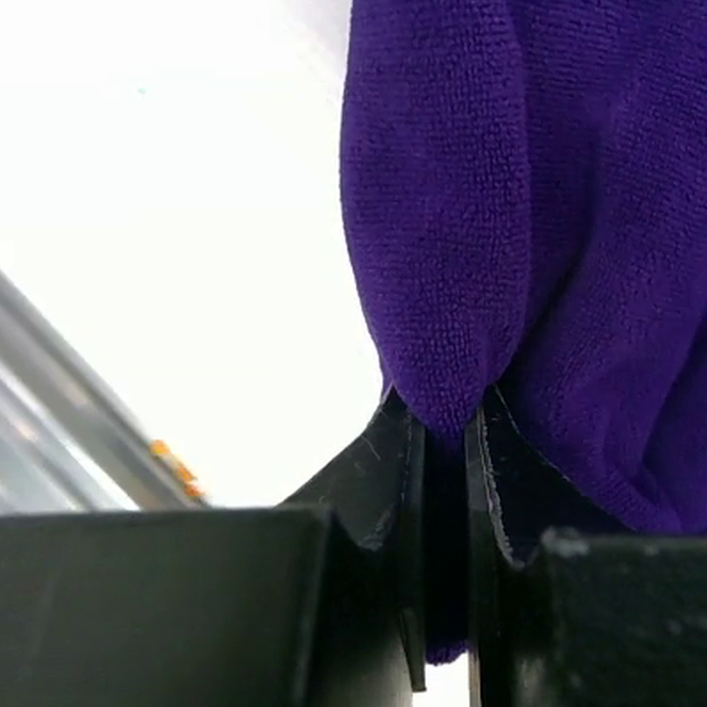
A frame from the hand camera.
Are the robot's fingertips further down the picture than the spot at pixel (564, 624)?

No.

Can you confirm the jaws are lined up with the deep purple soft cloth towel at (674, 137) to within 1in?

No.

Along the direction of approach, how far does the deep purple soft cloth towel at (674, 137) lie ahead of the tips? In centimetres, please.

2.2cm.

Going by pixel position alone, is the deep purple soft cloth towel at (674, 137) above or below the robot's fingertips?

Above.

